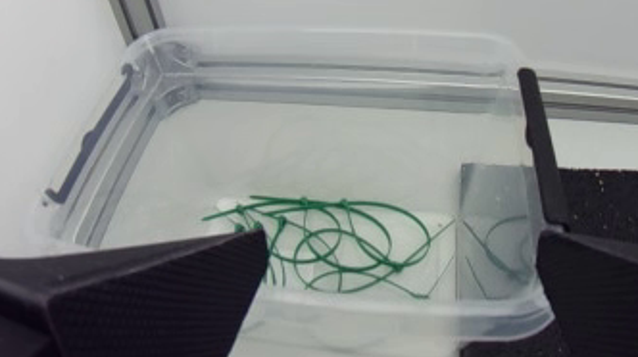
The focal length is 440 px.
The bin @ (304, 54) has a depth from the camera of 29 cm.
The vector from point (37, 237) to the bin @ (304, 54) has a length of 21 cm.
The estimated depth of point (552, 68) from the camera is 43 cm.
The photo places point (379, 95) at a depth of 30 cm.
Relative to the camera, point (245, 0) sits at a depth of 46 cm.
